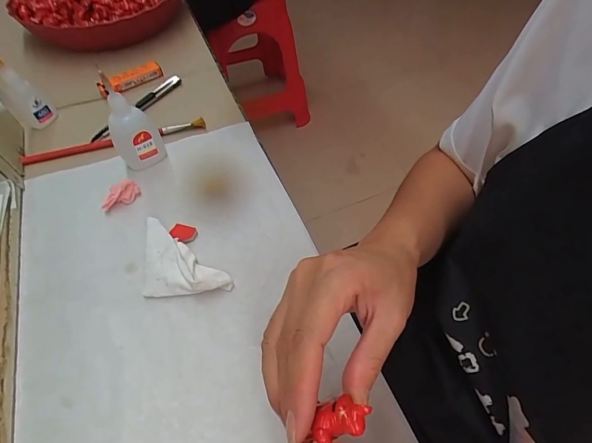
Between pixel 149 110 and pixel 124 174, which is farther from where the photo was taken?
pixel 149 110

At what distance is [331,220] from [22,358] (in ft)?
3.261

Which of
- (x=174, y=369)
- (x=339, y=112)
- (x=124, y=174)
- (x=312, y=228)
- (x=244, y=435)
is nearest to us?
(x=244, y=435)

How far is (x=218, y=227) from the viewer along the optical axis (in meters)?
0.340

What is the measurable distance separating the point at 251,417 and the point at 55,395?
14.2cm

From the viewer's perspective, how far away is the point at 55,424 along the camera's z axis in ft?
0.822

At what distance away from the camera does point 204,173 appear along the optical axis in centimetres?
38.2

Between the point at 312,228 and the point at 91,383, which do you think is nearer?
the point at 91,383

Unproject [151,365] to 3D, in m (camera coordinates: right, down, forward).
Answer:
(-0.109, 0.109, 0.272)

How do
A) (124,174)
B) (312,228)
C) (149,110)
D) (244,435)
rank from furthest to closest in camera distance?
(312,228) > (149,110) > (124,174) > (244,435)

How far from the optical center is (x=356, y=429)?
0.148m

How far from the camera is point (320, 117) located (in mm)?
1564

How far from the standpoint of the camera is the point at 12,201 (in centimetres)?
35.0

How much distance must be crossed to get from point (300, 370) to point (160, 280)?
182 mm

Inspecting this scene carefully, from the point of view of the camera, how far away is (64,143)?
453mm

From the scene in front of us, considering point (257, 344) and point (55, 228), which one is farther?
point (55, 228)

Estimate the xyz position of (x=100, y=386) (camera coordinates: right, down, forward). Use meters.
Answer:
(-0.142, 0.121, 0.264)

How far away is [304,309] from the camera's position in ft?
0.566

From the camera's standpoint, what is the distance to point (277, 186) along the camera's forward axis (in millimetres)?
366

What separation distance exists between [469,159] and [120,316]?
0.326 m

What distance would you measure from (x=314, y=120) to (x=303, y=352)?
1.475 m

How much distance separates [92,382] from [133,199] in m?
0.171

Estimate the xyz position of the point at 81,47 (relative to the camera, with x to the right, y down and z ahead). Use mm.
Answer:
(-305, -249, 519)
